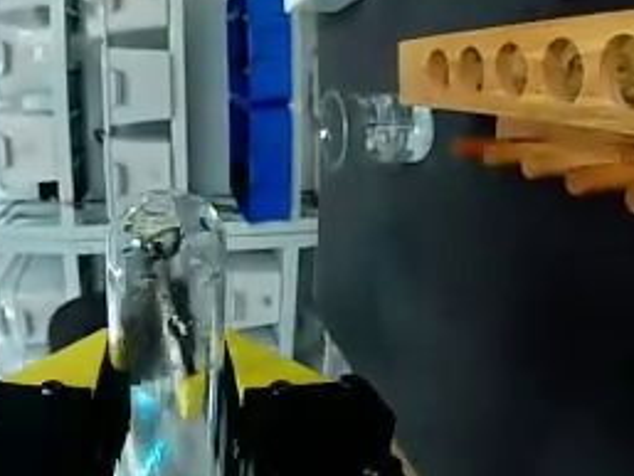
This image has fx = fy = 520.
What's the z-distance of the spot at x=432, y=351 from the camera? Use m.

0.44 metres

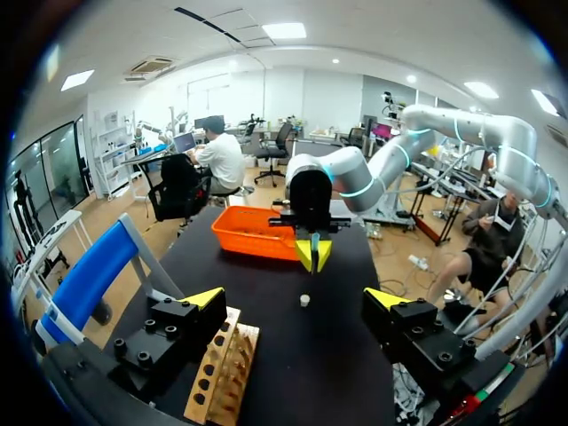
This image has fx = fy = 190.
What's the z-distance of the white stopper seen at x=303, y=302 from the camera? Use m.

0.42 metres

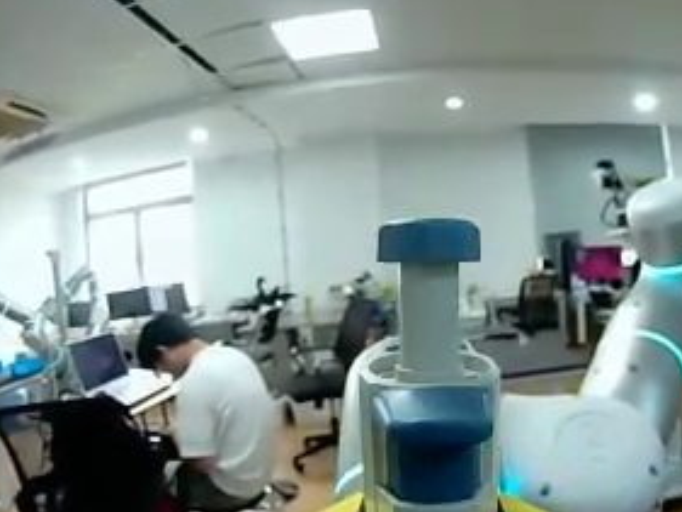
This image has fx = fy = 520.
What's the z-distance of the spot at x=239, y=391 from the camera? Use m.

1.78 metres

